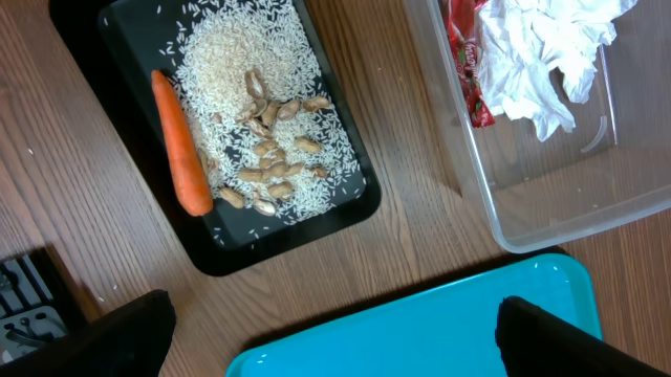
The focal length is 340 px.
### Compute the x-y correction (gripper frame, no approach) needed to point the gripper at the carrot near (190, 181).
13.3 cm left, 5.7 cm down

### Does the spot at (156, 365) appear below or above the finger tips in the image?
below

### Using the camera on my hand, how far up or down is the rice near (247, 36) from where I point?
6.3 cm up

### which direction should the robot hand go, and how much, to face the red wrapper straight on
10.1 cm right, 5.1 cm up

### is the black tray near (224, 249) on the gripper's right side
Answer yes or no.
no

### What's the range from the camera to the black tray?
35.1 cm

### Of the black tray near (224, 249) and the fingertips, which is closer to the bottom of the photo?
the fingertips

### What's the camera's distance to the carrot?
30.8 cm

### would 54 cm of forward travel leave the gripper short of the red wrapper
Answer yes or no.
no

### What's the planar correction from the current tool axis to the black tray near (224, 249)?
11.6 cm left, 13.8 cm down

